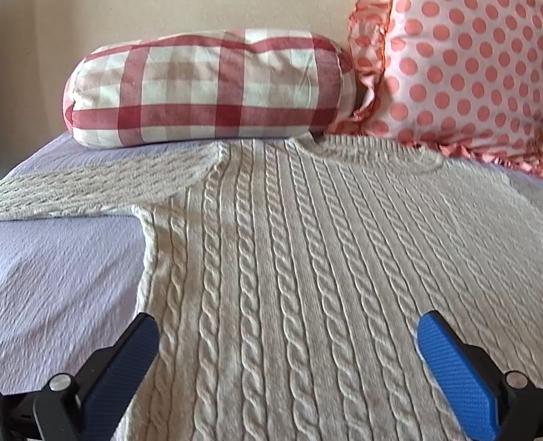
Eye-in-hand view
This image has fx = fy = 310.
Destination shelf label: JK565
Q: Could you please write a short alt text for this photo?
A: A cable-knit sweater is laid out on a bed in front of two patterned cushions.
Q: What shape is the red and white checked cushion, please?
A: A long, rounded cylinder
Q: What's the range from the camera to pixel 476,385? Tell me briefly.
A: It's roughly 2.3 inches from the lens.
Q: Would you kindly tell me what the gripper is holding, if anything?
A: It isn't holding anything
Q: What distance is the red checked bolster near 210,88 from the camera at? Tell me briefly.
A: Its depth is about 14.0 inches.
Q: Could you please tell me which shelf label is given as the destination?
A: JK565
